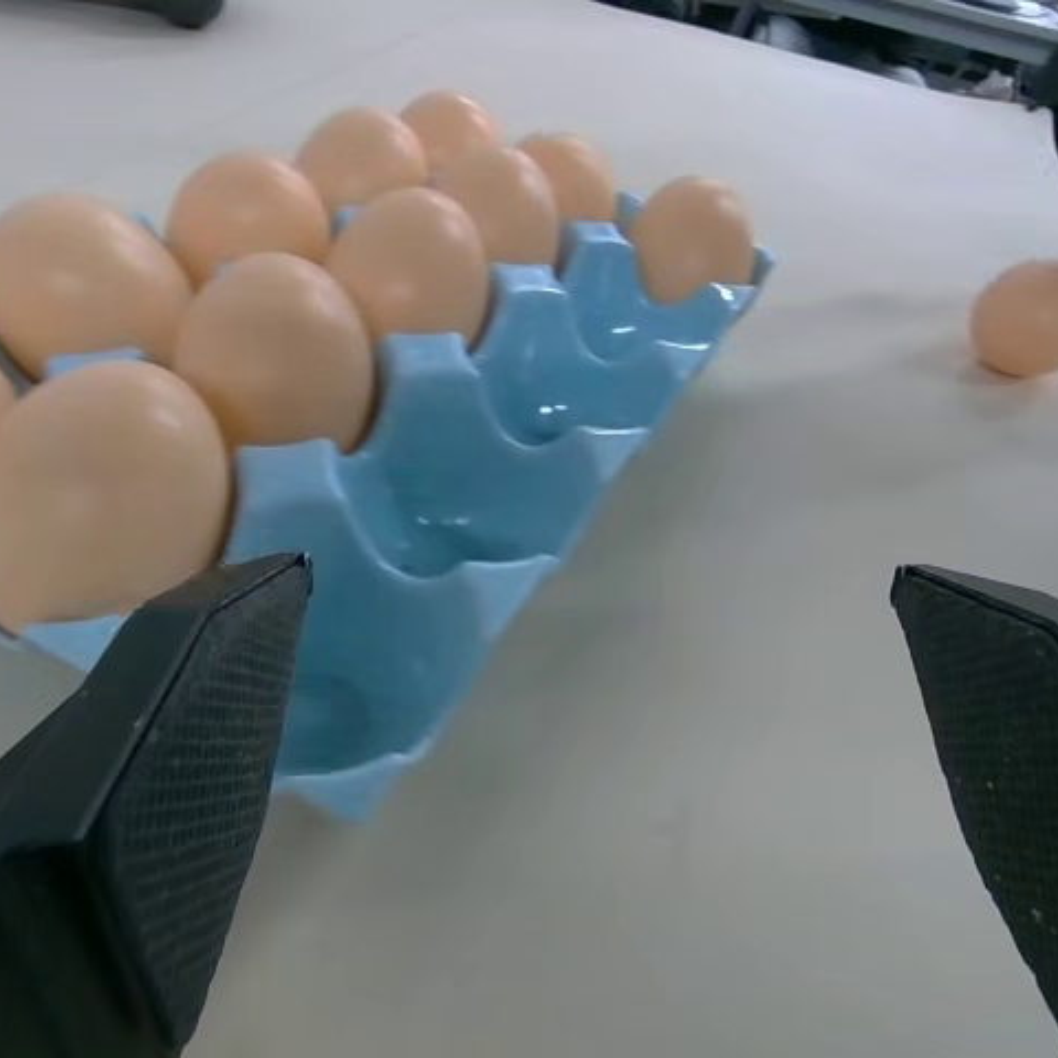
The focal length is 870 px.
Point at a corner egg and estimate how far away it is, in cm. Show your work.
Pixel: (245, 203)
Edge pixels: (166, 229), (319, 196)
Size in the image = √((319 - 166)² + (229 - 196)²) = 157 px
Real size ≈ 3.4 cm
Distance from the camera = focal length × real size / size in the image = 870 × 3.4 / 157 = 18.8 cm
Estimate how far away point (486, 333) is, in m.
0.197
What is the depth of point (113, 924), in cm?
5.9
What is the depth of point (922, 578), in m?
0.099
